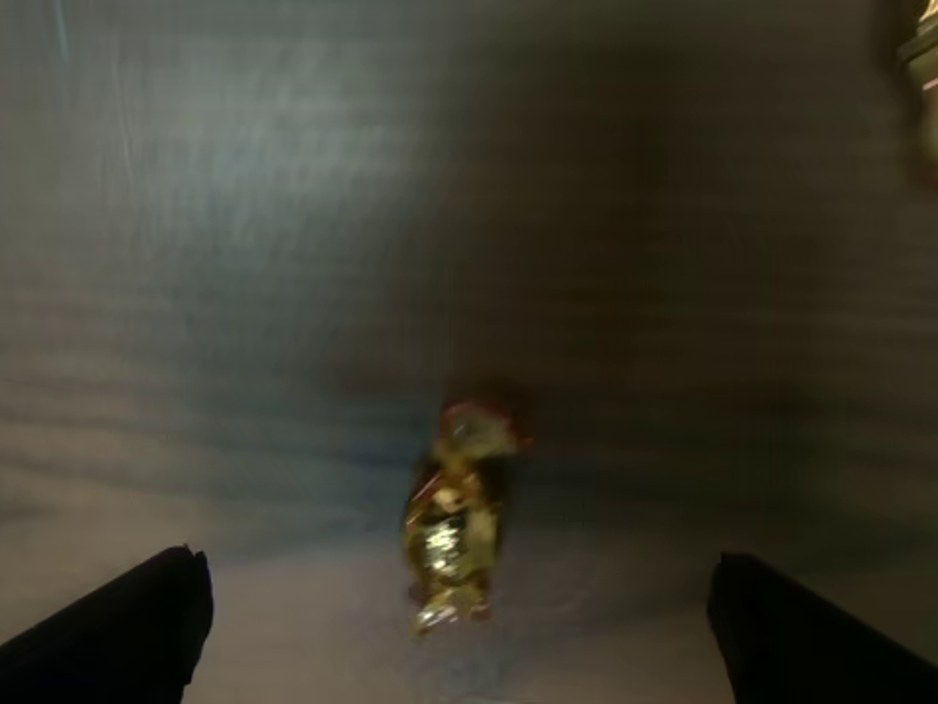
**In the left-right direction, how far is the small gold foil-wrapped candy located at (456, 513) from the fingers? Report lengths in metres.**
Left by 0.003 m

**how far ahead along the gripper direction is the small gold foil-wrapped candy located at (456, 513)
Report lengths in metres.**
0.023 m

